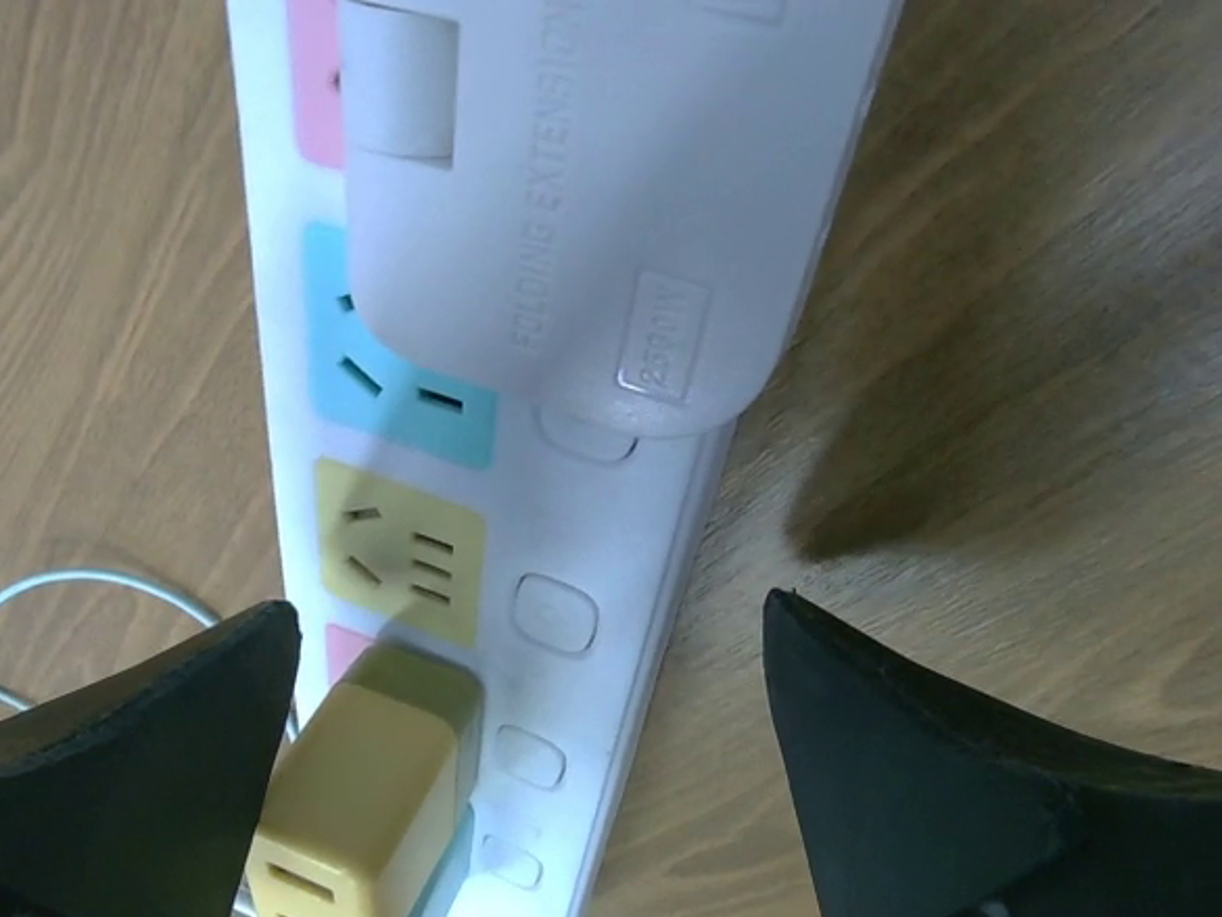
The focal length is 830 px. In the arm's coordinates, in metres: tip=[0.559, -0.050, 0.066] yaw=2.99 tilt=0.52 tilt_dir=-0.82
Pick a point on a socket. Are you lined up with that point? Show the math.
Socket: at (402, 552)
Going straight down, the gripper lands at: (528, 614)
Gap right in the image ≈ -0.019 m
Gap up in the image ≈ 0.013 m
Image right, in the arm's axes = (cos(yaw), sin(yaw)) = (cos(2.99), sin(2.99)) = (-0.989, 0.151)
Image up, in the arm's axes = (-sin(yaw), cos(yaw)) = (-0.151, -0.989)
Move = gap right * image right + gap up * image up = -0.019 * (-0.989, 0.151) + 0.013 * (-0.151, -0.989) = (0.017, -0.016) m
Goal = tip + move = (0.559, -0.050) + (0.017, -0.016) = (0.576, -0.066) m
Length of the move = sqrt(0.017^2 + (-0.016)^2) = 0.023 m
Lined up (within 0.02 m)? 0.023 >= 0.02, so no
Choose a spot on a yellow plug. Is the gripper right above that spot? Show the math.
Yellow plug: at (374, 782)
Going straight down, the gripper lands at: (528, 614)
Gap right in the image ≈ -0.014 m
Gap up in the image ≈ -0.016 m
Image right, in the arm's axes = (cos(yaw), sin(yaw)) = (cos(2.99), sin(2.99)) = (-0.989, 0.151)
Image up, in the arm's axes = (-sin(yaw), cos(yaw)) = (-0.151, -0.989)
Move = gap right * image right + gap up * image up = -0.014 * (-0.989, 0.151) + (-0.016) * (-0.151, -0.989) = (0.016, 0.014) m
Goal = tip + move = (0.559, -0.050) + (0.016, 0.014) = (0.575, -0.036) m
Length of the move = sqrt(0.016^2 + 0.014^2) = 0.021 m
Lined up (within 0.02 m)? 0.021 >= 0.02, so no
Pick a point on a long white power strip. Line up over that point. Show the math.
Long white power strip: at (462, 521)
Going straight down, the gripper lands at: (528, 614)
Gap right in the image ≈ -0.007 m
Gap up in the image ≈ 0.023 m
Image right, in the arm's axes = (cos(yaw), sin(yaw)) = (cos(2.99), sin(2.99)) = (-0.989, 0.151)
Image up, in the arm's axes = (-sin(yaw), cos(yaw)) = (-0.151, -0.989)
Move = gap right * image right + gap up * image up = -0.007 * (-0.989, 0.151) + 0.023 * (-0.151, -0.989) = (0.003, -0.024) m
Goal = tip + move = (0.559, -0.050) + (0.003, -0.024) = (0.562, -0.074) m
Length of the move = sqrt(0.003^2 + (-0.024)^2) = 0.024 m
Lined up to begin with (within 0.02 m)? 0.024 >= 0.02, so no
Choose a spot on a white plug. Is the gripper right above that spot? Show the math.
White plug: at (598, 186)
Going straight down, the gripper lands at: (528, 614)
Gap right in the image ≈ 0.019 m
Gap up in the image ≈ 0.077 m
Image right, in the arm's axes = (cos(yaw), sin(yaw)) = (cos(2.99), sin(2.99)) = (-0.989, 0.151)
Image up, in the arm's axes = (-sin(yaw), cos(yaw)) = (-0.151, -0.989)
Move = gap right * image right + gap up * image up = 0.019 * (-0.989, 0.151) + 0.077 * (-0.151, -0.989) = (-0.030, -0.073) m
Goal = tip + move = (0.559, -0.050) + (-0.030, -0.073) = (0.529, -0.123) m
Length of the move = sqrt((-0.030)^2 + (-0.073)^2) = 0.079 m
Lined up (within 0.02 m)? 0.079 >= 0.02, so no
